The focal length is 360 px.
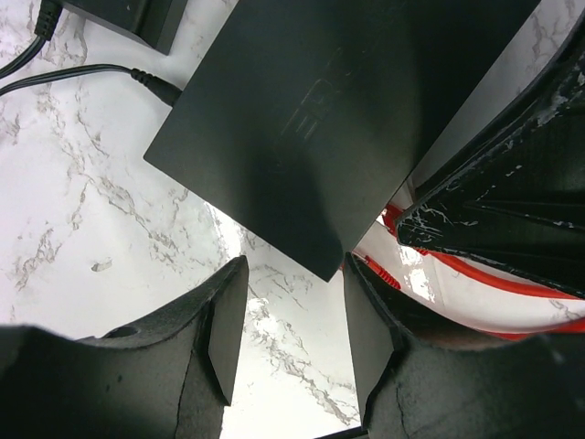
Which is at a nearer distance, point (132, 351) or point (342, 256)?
point (132, 351)

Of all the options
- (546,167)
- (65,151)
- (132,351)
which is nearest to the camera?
(132,351)

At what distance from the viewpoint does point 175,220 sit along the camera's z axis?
18.5cm

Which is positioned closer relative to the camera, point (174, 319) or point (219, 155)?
point (174, 319)

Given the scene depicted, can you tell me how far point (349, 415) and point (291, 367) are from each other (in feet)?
0.155

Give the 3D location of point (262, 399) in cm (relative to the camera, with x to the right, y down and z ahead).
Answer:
(-2.0, 10.3, 20.7)

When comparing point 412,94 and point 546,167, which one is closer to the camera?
point 546,167

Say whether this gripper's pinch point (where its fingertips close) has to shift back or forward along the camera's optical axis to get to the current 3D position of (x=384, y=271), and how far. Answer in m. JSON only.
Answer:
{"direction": "forward", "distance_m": 0.038}

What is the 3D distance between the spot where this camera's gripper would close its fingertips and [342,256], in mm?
25

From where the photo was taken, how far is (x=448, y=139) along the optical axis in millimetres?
178

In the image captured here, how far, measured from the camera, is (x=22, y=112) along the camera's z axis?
0.570 ft

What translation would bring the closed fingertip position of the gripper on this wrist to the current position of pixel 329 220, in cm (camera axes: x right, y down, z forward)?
(1.6, -1.9, 0.9)

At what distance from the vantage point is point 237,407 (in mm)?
208

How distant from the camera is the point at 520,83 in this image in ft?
0.565

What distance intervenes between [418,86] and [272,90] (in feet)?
0.197

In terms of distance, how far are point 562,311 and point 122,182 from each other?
0.808 feet

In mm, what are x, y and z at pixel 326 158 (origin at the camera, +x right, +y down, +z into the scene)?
(12, -27, 153)

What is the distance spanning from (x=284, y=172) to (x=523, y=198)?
90 millimetres

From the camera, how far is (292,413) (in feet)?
0.687

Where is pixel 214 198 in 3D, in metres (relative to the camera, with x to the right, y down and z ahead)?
(-0.037, -0.010, 0.157)

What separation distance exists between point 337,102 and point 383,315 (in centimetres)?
9.5

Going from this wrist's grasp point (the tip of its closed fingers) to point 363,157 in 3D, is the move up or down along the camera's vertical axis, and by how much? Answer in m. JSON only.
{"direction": "up", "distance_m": 0.046}

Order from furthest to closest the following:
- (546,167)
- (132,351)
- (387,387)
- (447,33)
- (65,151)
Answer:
(65,151) → (447,33) → (546,167) → (387,387) → (132,351)

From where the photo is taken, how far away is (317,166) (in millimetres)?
154

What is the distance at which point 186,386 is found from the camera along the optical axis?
0.225ft

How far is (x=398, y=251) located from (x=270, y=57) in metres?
0.114

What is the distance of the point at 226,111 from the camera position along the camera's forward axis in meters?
0.150
